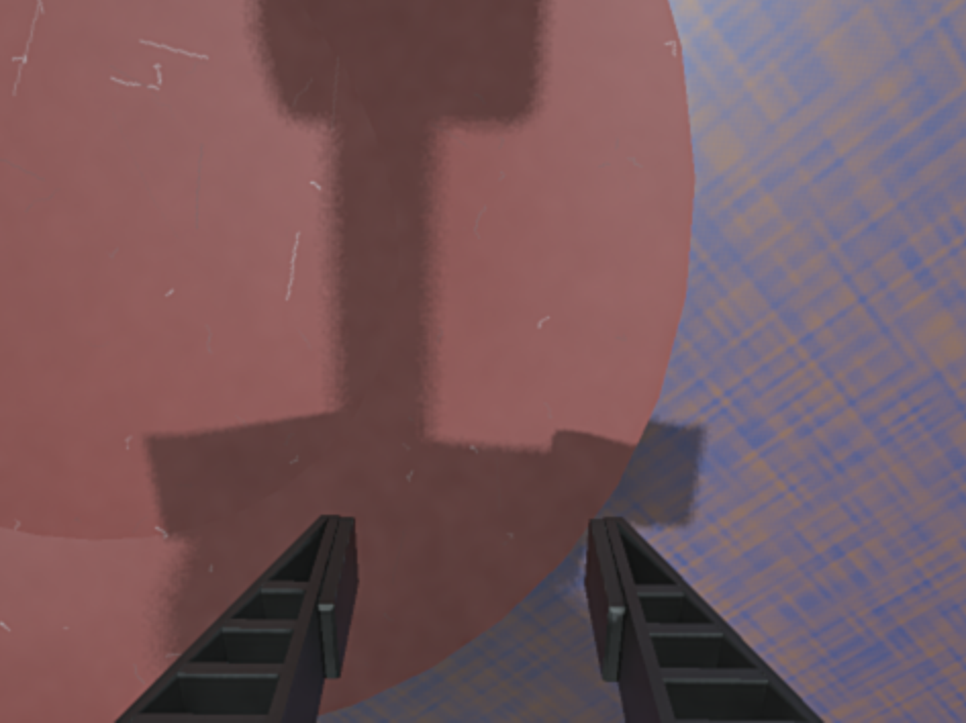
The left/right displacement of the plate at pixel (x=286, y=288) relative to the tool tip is 3 centimetres to the left.
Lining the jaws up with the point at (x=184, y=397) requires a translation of 6 centimetres to the left and 0 centimetres up.
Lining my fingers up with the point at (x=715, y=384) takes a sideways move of 5 centimetres to the right.
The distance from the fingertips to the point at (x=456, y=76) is 7 centimetres.
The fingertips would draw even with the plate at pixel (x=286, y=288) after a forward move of 4 centimetres.
